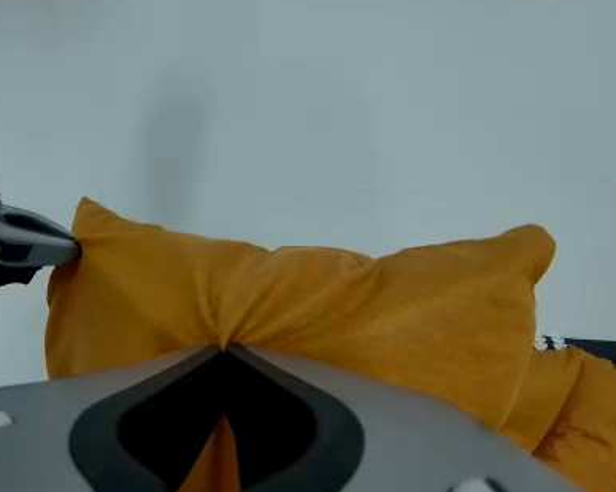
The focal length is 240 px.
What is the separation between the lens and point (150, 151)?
0.666 metres

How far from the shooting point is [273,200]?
24.42 inches

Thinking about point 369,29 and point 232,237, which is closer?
point 369,29

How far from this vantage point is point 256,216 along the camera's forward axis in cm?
65.6

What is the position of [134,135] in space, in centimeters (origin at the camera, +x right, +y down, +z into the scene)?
(-60.7, -41.0, 65.6)

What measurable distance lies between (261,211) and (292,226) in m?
0.098

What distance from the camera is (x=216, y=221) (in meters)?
0.704

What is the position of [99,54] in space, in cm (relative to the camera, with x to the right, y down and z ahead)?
(-75.8, -77.8, 53.1)

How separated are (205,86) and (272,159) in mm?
286

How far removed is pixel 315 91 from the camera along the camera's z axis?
1.583 ft

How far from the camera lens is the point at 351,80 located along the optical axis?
455 millimetres

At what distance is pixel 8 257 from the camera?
101mm

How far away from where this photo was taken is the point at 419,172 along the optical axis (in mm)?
494

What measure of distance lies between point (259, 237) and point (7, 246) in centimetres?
59.1

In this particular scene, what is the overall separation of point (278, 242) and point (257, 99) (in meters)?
0.379

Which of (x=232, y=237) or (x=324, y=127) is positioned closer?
(x=324, y=127)

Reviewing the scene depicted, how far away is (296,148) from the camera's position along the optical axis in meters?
0.549

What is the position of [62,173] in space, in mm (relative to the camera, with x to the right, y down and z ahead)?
(-1006, -309, 629)

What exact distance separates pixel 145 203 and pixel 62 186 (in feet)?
1.379

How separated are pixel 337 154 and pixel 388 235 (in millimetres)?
214

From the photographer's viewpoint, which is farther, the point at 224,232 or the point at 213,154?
the point at 224,232
